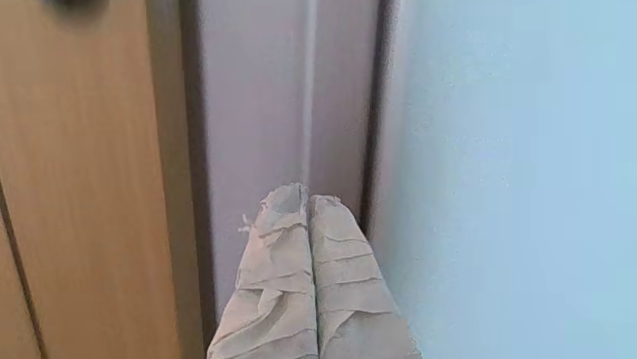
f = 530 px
Along the viewing direction, how far away is the surface at (x=231, y=164)? A rough figure will do.

~48cm.

I wonder if the surface at (x=245, y=28) is further away from the camera than the surface at (x=374, y=177).

No.

Distance between the surface at (x=381, y=195) and the surface at (x=374, y=177) please
A rough figure will do.

~2cm.

How far does the surface at (x=381, y=195) lie from the point of view of this shot? A rough figure will do.

~50cm.

how far is it the surface at (x=103, y=272) to the surface at (x=355, y=98)
A rough figure will do.

~27cm.

Are the camera and the surface at (x=355, y=98) separated by more than 68cm?

No.

